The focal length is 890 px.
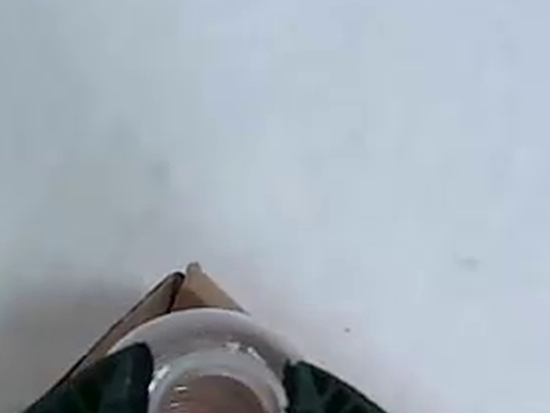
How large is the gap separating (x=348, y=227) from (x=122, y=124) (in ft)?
0.228

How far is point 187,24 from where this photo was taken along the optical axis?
266 millimetres

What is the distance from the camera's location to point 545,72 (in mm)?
277

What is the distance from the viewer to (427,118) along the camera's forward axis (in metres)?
0.267

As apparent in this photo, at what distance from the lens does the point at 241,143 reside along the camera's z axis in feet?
0.843

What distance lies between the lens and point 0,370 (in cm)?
22.3

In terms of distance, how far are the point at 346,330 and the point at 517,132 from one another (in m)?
0.082

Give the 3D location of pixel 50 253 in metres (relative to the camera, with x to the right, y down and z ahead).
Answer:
(-0.060, 0.012, 0.237)

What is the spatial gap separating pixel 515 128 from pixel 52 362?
5.85 inches

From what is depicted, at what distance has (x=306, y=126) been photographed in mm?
261

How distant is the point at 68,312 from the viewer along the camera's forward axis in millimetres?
234

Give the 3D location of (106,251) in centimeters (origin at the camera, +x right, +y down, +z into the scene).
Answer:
(-4.6, 1.2, 24.1)

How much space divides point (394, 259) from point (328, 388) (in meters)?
0.119

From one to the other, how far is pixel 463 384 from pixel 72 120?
129mm

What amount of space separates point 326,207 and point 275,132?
0.027 metres

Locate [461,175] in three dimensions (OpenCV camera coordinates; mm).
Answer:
(54, -9, 261)

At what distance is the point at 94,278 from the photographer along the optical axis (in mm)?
238

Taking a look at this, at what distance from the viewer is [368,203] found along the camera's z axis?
0.833 feet
